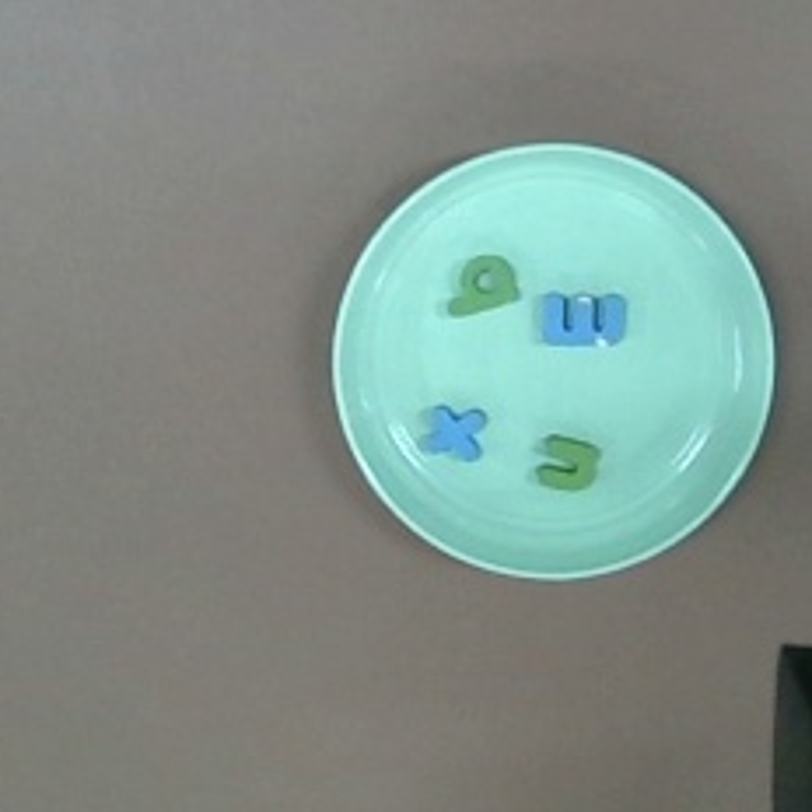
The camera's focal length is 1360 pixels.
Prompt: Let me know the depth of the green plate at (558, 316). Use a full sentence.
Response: The range from the camera to the green plate at (558, 316) is 63.0 centimetres.

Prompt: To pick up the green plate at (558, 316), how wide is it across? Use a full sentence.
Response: The green plate at (558, 316) is approximately 19.8 centimetres in width.

